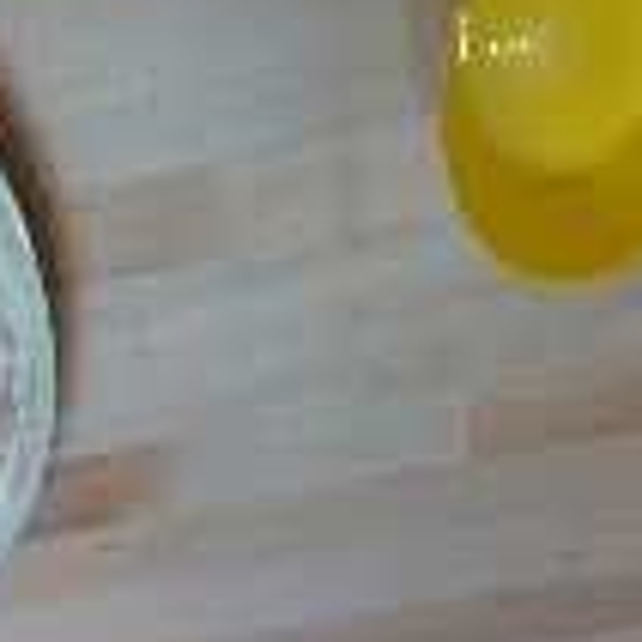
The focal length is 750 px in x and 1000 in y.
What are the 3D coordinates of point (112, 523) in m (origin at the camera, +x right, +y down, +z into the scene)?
(-0.117, 0.085, 0.420)

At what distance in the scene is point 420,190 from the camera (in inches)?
13.84

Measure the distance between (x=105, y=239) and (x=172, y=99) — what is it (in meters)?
0.063

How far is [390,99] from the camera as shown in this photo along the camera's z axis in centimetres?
33.6

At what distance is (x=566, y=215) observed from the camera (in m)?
0.338

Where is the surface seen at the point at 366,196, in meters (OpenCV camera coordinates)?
(0.021, -0.044, 0.352)

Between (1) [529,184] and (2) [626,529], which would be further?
(2) [626,529]

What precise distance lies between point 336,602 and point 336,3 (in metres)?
0.258

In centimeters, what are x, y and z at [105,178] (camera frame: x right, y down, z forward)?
(-10.0, -5.0, 34.6)

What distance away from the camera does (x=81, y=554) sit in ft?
1.403

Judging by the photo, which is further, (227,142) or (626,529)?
(626,529)

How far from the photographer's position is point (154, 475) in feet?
1.341

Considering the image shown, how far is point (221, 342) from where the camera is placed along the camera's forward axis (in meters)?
0.379

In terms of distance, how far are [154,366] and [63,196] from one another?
78mm

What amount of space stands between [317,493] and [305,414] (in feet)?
0.130

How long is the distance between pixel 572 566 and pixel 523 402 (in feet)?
0.301

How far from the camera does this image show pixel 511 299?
37.3 centimetres

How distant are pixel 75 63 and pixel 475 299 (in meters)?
0.205

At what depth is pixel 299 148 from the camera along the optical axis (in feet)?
1.125

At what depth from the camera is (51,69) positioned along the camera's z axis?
0.328m
